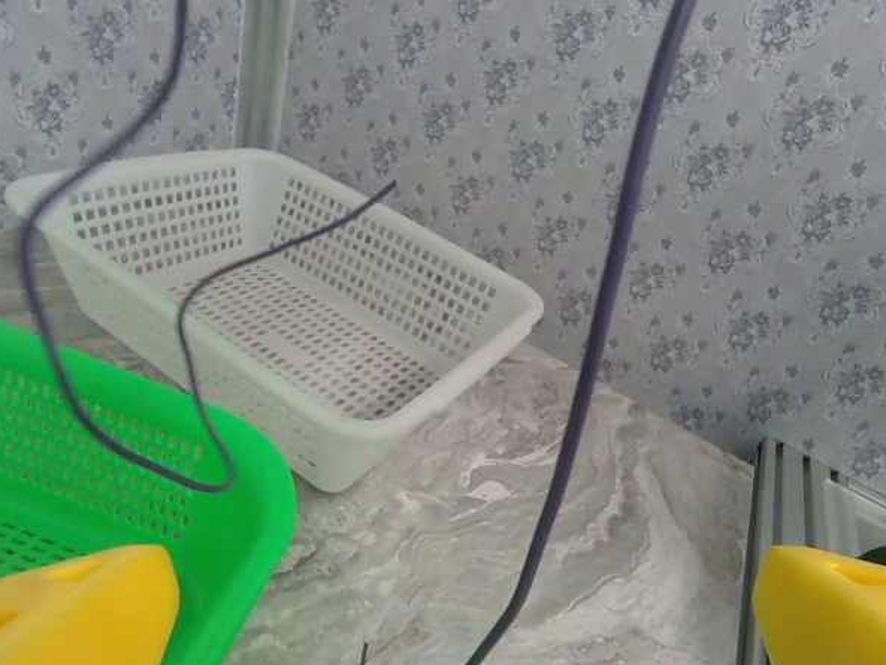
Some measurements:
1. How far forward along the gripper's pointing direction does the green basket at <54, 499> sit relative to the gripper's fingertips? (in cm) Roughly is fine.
I'd say 19 centimeters.
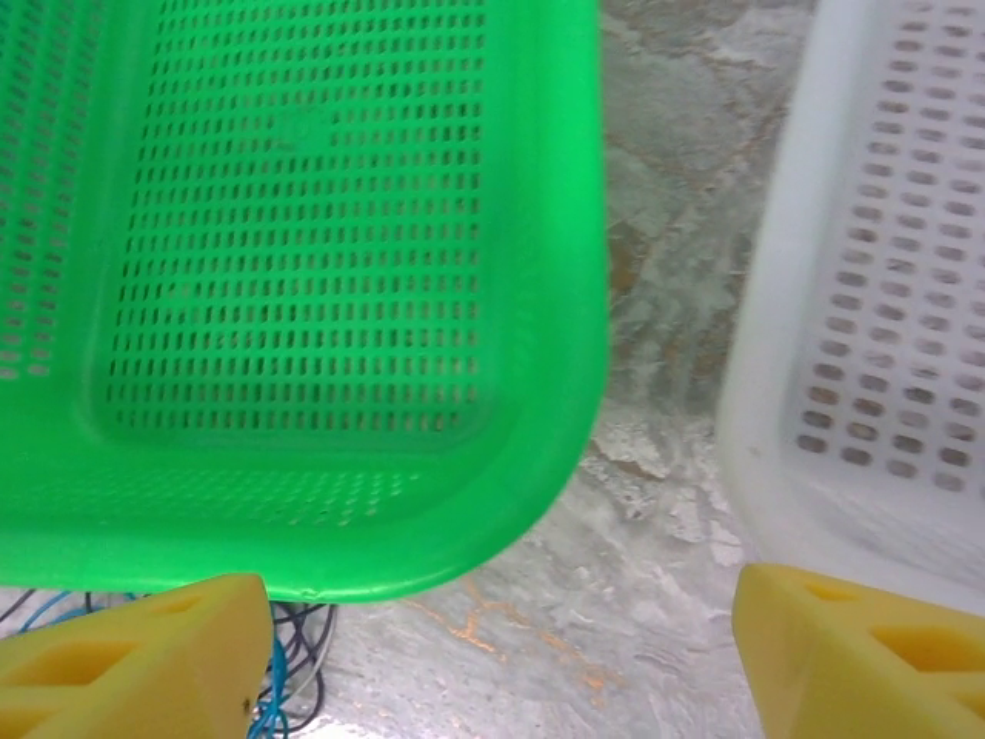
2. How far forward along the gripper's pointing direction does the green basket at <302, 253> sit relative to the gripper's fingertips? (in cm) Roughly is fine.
I'd say 19 centimeters.
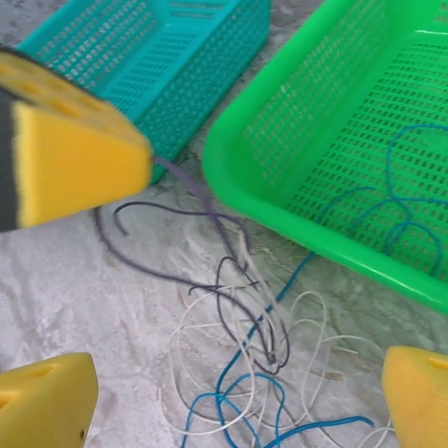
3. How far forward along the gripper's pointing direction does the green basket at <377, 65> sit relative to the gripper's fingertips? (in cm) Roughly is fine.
I'd say 38 centimeters.
